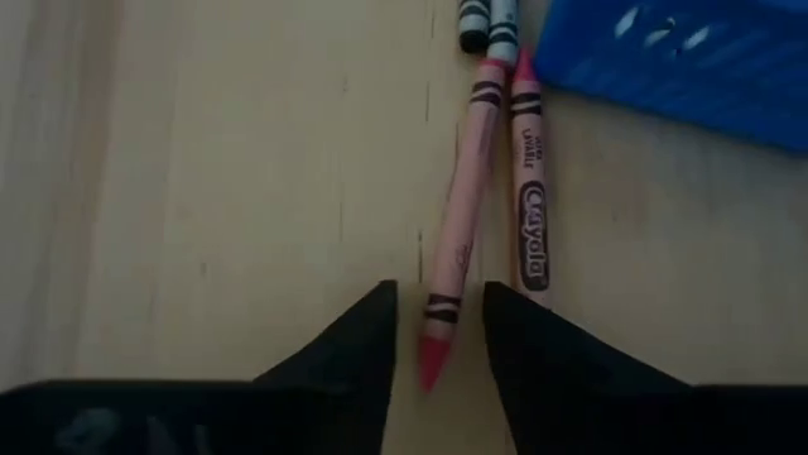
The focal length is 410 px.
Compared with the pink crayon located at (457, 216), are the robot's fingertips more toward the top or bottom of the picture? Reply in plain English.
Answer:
The robot's fingertips are nearer the bottom of the picture than the pink crayon located at (457, 216).
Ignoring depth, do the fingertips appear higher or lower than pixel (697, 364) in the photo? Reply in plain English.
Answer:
The fingertips are higher in the photo.
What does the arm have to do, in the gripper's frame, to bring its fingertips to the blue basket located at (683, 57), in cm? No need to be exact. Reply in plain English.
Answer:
Should be 5 centimeters to the right, 6 centimeters up and 0 centimeters back.
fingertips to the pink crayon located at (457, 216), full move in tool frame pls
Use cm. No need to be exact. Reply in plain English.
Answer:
0 centimeters to the right, 2 centimeters up and 1 centimeter forward from the fingertips.
